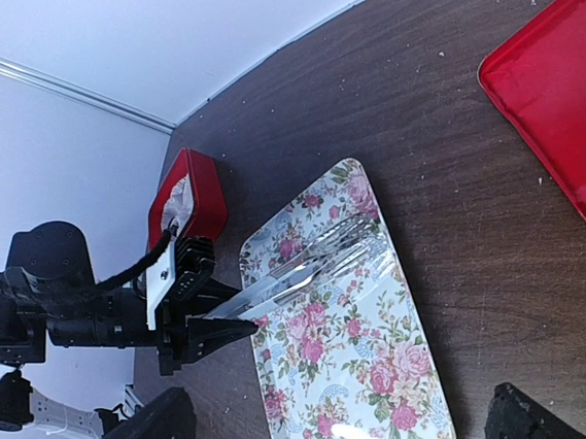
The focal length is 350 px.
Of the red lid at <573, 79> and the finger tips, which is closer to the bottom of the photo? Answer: The finger tips are nearer the bottom of the photo than the red lid at <573, 79>.
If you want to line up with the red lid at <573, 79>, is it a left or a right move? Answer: Right, judging by the image.
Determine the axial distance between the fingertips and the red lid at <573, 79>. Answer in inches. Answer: Roughly 7 inches.
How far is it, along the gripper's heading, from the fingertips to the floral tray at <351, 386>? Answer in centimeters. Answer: About 15 centimeters.
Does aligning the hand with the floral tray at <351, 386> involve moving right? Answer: Yes
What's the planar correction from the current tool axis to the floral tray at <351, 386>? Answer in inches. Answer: Move 1 inch to the right and 7 inches down.
